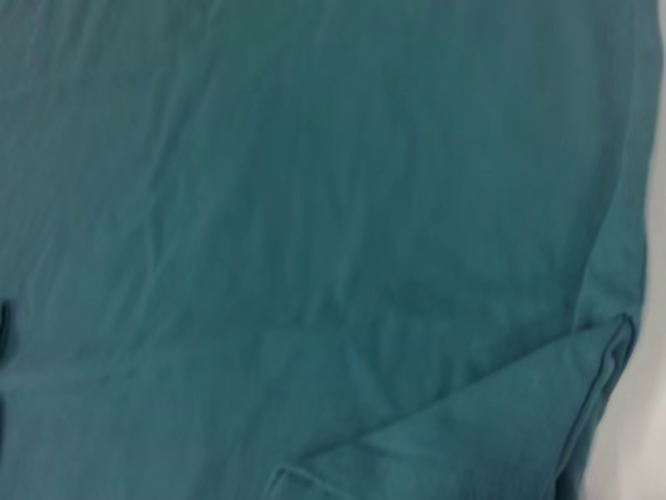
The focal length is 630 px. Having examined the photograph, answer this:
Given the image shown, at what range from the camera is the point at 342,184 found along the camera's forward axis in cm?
29.7

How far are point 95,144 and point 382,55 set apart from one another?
19.6 cm

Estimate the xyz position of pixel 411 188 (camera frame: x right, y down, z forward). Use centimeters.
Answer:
(3.2, -2.8, 27.8)

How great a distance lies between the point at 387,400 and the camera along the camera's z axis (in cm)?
24.9

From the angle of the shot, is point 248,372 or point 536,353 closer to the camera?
point 536,353

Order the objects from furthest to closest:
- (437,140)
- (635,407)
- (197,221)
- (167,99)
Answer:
1. (167,99)
2. (197,221)
3. (437,140)
4. (635,407)

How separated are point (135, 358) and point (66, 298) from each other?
0.235 feet

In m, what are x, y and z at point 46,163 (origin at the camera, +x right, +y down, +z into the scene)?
(-0.191, -0.058, 0.416)

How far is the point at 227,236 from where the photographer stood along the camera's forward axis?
0.320 m

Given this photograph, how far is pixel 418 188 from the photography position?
0.906 feet

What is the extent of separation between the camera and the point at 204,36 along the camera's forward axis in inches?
15.10

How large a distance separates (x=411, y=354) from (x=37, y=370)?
0.221 metres

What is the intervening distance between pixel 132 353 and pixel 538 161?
21.6 centimetres

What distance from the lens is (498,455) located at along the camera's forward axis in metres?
0.221

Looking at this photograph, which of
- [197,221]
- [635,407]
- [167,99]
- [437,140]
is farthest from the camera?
[167,99]

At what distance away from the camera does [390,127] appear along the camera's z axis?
0.295m

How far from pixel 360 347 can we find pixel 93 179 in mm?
218

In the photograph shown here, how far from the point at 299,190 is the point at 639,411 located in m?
0.175

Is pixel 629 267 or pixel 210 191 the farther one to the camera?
pixel 210 191

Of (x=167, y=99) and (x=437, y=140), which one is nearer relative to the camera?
(x=437, y=140)

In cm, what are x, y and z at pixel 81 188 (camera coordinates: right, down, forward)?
(-15.8, -3.9, 38.9)

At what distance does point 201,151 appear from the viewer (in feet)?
1.150

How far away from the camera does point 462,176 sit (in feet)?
0.877
